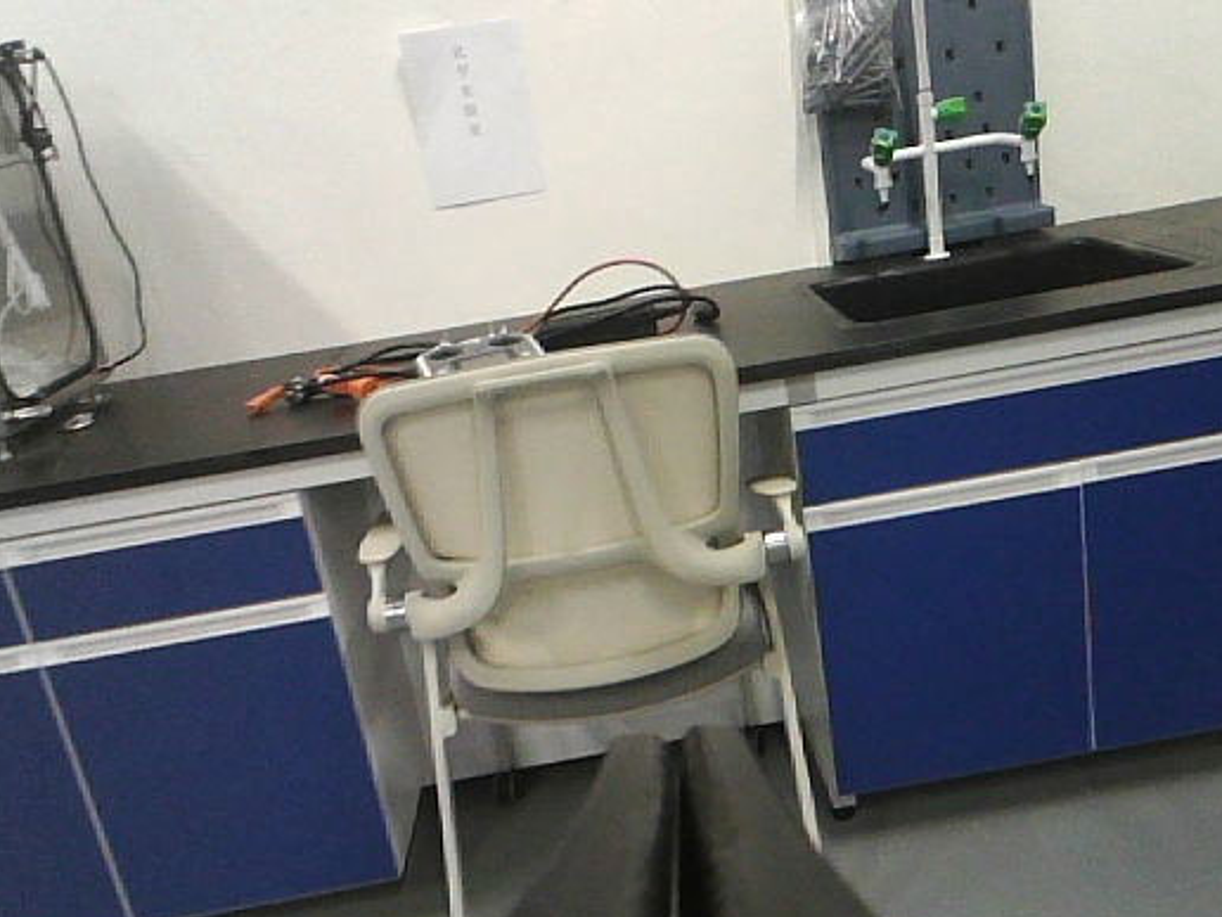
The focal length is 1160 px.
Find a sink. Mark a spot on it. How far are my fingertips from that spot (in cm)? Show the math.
Where the fingertips would meet: at (676, 809), depth ≈ 12.0 cm
Sink: at (995, 271), depth ≈ 190.0 cm
Forward = object depth − fingertip depth = 190.0 − 12.0 = 178.0 cm
Right of the fingertips ≈ 52.3 cm
Down from the fingertips ≈ -43.1 cm
Straight-line distance = √(forward² + right² + down²) = √(178.0² + 52.3² + (-43.1)²) = 190.5 cm
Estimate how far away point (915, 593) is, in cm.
166.9
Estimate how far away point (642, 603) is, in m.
1.46
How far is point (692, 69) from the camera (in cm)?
207.9
